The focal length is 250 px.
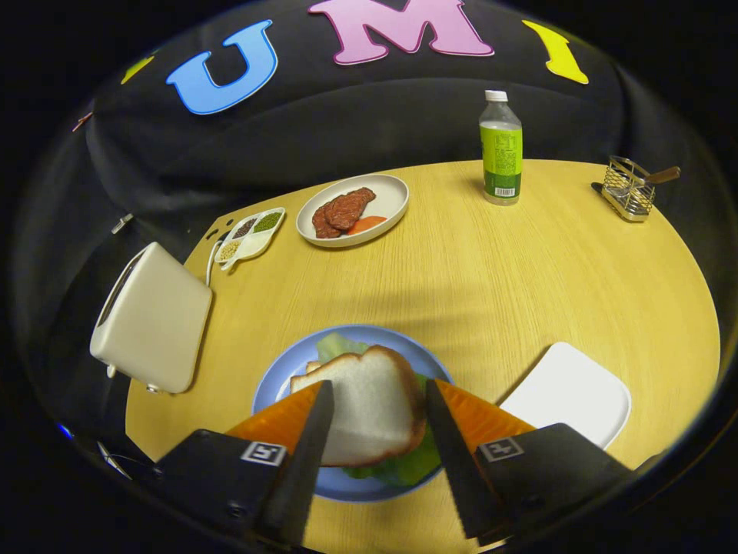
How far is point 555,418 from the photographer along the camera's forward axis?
0.136 m

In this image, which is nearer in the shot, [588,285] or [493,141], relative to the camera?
[588,285]

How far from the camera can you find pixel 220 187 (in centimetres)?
62.1

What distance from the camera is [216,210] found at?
2.282 ft

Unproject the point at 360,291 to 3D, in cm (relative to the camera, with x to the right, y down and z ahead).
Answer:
(-1.0, 2.0, 31.1)

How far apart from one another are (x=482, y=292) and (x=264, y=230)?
41.9cm

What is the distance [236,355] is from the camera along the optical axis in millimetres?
284

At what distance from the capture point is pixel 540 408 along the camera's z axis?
0.487 feet

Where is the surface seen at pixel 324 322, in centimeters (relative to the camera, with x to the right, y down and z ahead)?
(-5.3, 6.1, 29.0)

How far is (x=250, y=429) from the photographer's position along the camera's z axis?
8.1 centimetres

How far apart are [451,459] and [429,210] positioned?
39.6cm

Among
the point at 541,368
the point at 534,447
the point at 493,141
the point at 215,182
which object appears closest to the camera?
the point at 534,447

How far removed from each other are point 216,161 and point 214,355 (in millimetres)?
596

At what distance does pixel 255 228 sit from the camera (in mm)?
490

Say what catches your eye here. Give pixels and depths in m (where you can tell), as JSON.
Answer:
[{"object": "blue plate", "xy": [267, 389], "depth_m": 0.210}, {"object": "wire holder", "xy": [629, 188]}, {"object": "white toaster", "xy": [151, 317]}, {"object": "round wooden table", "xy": [496, 269], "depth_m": 0.278}, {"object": "small divided seasoning dish", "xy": [250, 233], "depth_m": 0.480}, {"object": "green-labelled bottle", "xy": [500, 150], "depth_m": 0.274}]

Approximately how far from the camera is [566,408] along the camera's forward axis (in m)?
0.138

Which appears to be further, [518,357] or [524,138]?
[524,138]

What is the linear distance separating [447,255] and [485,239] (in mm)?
64
